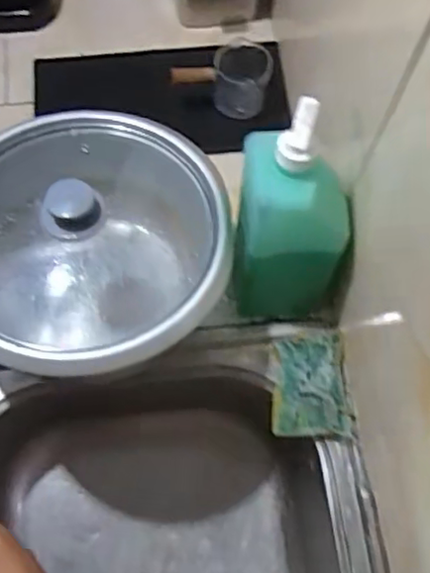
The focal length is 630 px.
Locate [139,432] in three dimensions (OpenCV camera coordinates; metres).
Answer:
(-0.087, 0.169, 0.706)

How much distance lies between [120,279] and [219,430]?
0.206 m

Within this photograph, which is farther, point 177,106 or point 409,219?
point 177,106

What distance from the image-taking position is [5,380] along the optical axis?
0.598m

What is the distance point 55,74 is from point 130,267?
28.7 cm

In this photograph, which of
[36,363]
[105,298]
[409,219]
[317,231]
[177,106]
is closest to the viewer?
[36,363]

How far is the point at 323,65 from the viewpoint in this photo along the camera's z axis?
799mm

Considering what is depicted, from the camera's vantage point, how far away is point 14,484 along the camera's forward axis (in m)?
0.674

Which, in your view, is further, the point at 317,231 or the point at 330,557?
the point at 330,557

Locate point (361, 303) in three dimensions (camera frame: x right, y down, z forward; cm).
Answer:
(14.9, 1.8, 65.5)

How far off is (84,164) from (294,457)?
1.260 feet

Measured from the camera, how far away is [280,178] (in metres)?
0.502

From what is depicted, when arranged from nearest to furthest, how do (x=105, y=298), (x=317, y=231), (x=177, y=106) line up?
1. (x=317, y=231)
2. (x=105, y=298)
3. (x=177, y=106)

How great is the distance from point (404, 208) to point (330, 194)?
104 millimetres

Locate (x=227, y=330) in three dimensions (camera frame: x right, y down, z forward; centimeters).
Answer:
(1.2, 4.4, 63.0)

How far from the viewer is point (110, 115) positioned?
23.21 inches

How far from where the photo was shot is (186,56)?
2.508 feet

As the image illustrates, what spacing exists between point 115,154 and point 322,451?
0.347 metres

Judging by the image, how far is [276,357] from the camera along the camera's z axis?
24.87 inches

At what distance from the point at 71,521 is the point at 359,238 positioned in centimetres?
44.2

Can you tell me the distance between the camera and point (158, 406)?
26.67 inches

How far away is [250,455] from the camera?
71.3 centimetres

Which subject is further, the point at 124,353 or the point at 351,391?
the point at 351,391
